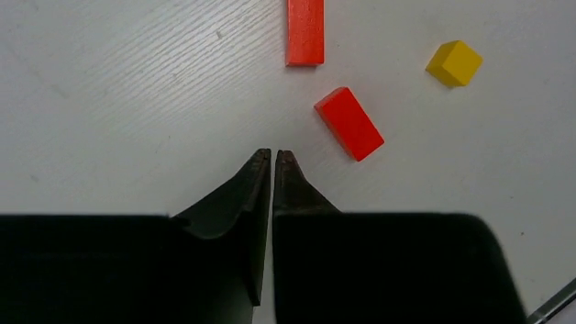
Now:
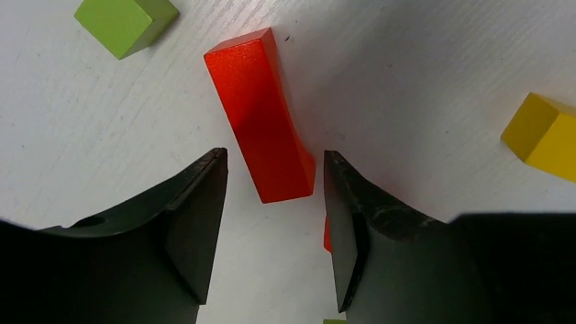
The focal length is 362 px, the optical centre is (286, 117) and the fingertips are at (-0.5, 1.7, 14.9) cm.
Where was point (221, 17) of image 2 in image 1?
out of view
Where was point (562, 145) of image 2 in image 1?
[457, 62]
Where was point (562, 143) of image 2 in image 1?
[457, 61]
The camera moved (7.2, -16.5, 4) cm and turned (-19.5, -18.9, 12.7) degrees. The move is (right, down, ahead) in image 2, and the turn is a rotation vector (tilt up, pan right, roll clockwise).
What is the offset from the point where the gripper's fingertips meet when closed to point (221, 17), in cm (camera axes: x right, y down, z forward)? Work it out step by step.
Match in image 1: out of view, so can't triangulate
Depth by eye ≈ 16.1 cm
Right of the camera = (x - centre x) * depth / focal length = (221 - 286) * 16.1 / 362 = -2.9 cm
Down from the camera = (y - centre y) * depth / focal length = (17 - 117) * 16.1 / 362 = -4.4 cm
From the fingertips = (right, down, depth) - fingertips = (-2.9, -4.4, 16.1) - (-0.5, 1.7, 14.9) = (-2.4, -6.1, 1.2) cm
Between the fingers? no
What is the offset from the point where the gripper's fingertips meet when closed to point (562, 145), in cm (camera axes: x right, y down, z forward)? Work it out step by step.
Match in image 1: (457, 62)
Lens distortion: small
Corrected for the turn = (457, 62) rotated by (19.5, 18.9, -12.7) degrees = (645, -189)
Shift in y = -189 - 145 = -334 px
Pixels from centre = -189 - 117 = -306 px
Depth = (focal length * move down - pixels from centre * move ahead) / shift = (362 * (-16.5) - (-306) * 4) / (-334) = (-5973 - (-1224)) / (-334) = -4749 / (-334) = 14.2 cm
Right of the camera ≈ 11.0 cm
Down from the camera ≈ 1.1 cm
From the fingertips = (right, down, depth) - fingertips = (11.0, 1.1, 14.2) - (-0.5, 1.7, 14.9) = (11.5, -0.6, -0.7) cm
Between the fingers? no
